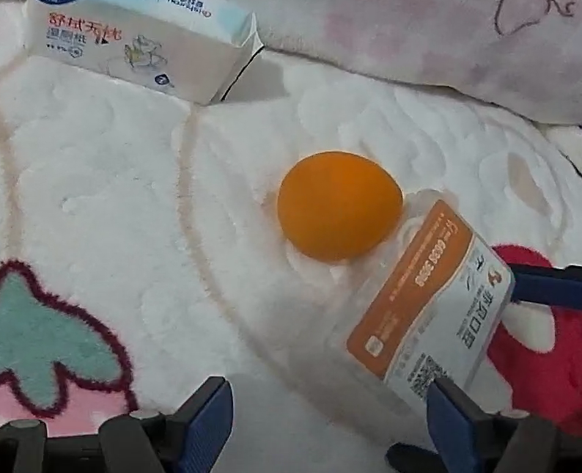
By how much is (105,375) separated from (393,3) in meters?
0.190

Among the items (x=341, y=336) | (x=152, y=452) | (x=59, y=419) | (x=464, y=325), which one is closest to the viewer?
(x=152, y=452)

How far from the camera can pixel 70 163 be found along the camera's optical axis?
176mm

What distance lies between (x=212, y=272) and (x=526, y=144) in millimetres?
210

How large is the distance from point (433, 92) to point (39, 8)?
195 mm

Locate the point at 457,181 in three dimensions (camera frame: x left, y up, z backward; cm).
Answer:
(-8.2, 2.8, -26.1)

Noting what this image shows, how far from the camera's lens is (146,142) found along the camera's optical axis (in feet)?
0.630

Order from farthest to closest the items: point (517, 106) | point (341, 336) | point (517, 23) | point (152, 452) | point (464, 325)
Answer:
point (517, 106)
point (517, 23)
point (464, 325)
point (341, 336)
point (152, 452)

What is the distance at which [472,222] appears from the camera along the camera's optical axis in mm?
256

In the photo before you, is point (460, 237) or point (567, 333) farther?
point (567, 333)

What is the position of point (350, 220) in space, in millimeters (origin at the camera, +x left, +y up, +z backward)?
(-21, 6, -192)

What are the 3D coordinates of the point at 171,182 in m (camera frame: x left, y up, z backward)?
(0.043, 0.019, -0.191)

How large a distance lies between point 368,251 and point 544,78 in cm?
16.1

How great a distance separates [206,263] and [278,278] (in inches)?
1.07

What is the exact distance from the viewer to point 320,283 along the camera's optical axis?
20.5 cm

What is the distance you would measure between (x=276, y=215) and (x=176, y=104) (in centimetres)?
5.8

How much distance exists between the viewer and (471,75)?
0.263 m

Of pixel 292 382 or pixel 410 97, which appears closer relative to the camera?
pixel 292 382

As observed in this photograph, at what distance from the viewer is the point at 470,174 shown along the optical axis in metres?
0.266

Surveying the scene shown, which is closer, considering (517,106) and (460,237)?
(460,237)

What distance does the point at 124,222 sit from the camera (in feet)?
0.585

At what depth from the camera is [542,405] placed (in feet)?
0.759

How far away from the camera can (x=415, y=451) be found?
0.605ft
